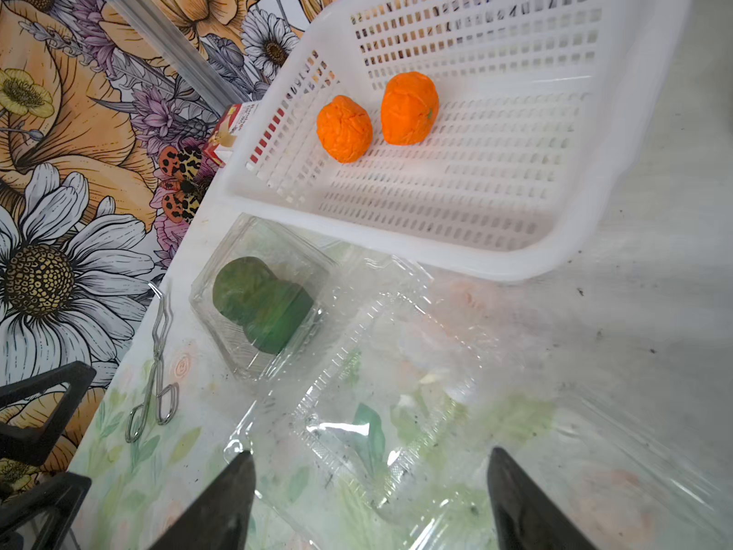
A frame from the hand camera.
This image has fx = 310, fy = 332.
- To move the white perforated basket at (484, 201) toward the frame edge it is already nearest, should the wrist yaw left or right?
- left
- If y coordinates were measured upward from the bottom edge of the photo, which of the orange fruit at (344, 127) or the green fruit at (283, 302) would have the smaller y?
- the green fruit
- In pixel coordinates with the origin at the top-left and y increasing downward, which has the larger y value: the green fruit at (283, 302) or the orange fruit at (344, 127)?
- the green fruit
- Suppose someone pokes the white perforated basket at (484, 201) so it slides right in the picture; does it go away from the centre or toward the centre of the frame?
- away from the centre
